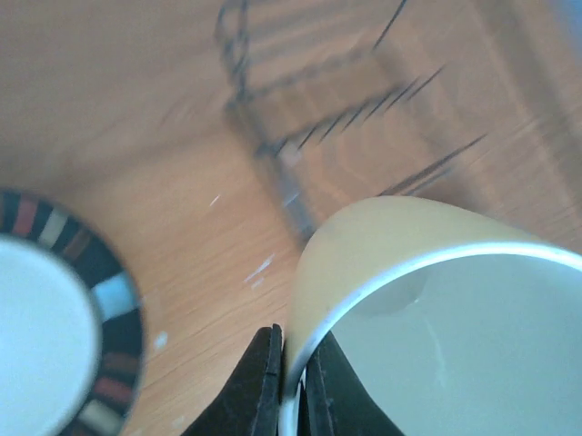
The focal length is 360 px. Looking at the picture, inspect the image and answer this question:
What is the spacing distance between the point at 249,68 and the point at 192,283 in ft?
0.744

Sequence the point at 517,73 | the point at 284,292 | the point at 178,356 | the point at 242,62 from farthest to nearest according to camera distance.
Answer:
the point at 517,73 > the point at 242,62 > the point at 284,292 > the point at 178,356

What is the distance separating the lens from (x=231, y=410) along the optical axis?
0.055 metres

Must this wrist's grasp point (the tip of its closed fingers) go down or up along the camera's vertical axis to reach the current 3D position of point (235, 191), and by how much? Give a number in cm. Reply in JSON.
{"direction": "up", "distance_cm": 6.2}

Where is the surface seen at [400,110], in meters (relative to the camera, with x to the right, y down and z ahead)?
(0.130, -0.126, 0.411)

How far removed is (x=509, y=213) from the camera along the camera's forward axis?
430mm

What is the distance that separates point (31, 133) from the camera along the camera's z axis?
1.017ft

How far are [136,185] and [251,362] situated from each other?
0.963 feet

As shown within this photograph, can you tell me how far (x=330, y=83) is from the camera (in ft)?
1.288

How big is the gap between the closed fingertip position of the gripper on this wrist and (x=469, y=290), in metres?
0.077

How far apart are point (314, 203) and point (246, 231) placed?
0.075 meters

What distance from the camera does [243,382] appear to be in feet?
0.207

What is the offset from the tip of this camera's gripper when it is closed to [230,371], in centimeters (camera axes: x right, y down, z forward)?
(-5.4, 10.4, 22.9)

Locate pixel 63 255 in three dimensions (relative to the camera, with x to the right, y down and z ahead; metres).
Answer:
(-0.159, 0.026, 0.249)

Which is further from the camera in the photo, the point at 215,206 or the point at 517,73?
the point at 517,73

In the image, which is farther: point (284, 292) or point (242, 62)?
point (242, 62)

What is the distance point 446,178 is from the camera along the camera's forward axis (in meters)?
0.414

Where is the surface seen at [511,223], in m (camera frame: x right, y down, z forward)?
(0.271, 0.006, 0.428)

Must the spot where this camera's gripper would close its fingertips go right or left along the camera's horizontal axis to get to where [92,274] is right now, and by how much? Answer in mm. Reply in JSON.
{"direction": "left", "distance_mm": 140}

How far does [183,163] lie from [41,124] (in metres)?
0.126

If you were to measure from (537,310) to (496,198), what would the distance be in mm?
362

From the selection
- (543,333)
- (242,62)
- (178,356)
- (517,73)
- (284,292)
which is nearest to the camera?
(543,333)

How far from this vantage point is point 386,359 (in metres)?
0.143

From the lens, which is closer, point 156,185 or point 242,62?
point 156,185

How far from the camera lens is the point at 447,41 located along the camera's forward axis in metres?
0.444

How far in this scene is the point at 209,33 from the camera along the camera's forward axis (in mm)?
365

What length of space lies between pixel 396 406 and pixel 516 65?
1.666ft
